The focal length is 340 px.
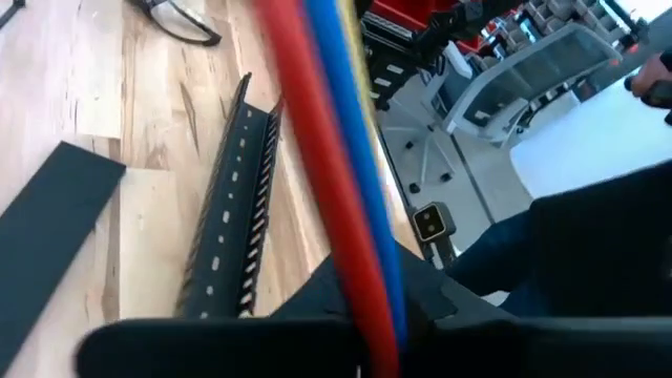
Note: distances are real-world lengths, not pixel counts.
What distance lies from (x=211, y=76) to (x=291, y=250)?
0.780ft

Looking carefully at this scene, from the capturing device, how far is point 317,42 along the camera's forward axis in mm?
49

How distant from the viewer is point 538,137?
2.797 metres

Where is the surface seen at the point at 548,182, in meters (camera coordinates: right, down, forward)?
(1.648, -0.084, 2.651)

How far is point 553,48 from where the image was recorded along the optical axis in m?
1.303

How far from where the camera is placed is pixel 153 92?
358 mm

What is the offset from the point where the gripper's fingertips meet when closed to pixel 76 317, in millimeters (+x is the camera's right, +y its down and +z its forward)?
(-193, 68, 125)

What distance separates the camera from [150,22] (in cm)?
40.2

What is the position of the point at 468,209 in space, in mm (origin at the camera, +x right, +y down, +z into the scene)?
(793, 101, 2070)

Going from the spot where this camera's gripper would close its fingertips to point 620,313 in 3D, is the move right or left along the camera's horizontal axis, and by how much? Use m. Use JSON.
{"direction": "right", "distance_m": 0.477}

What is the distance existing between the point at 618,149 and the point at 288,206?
9.287 feet

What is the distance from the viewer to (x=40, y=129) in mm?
279

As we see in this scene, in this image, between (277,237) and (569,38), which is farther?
(569,38)

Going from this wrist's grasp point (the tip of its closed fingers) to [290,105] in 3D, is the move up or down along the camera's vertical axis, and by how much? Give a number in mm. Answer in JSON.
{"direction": "up", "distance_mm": 32}

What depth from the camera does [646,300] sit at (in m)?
0.563

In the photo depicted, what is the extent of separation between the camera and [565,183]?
2560 millimetres

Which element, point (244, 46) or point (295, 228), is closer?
point (295, 228)

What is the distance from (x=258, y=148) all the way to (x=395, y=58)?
47.3 centimetres

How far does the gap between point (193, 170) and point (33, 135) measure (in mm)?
125

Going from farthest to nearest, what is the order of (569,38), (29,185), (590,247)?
1. (569,38)
2. (590,247)
3. (29,185)

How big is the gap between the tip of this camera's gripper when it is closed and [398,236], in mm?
365

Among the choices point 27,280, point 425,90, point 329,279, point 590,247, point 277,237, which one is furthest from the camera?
point 425,90

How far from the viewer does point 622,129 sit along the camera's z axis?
2.365m

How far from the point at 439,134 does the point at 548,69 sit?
0.934m

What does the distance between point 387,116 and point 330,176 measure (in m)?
1.982

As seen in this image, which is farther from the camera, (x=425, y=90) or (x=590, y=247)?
(x=425, y=90)

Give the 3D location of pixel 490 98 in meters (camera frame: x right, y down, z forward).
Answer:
(0.693, -0.431, 1.542)
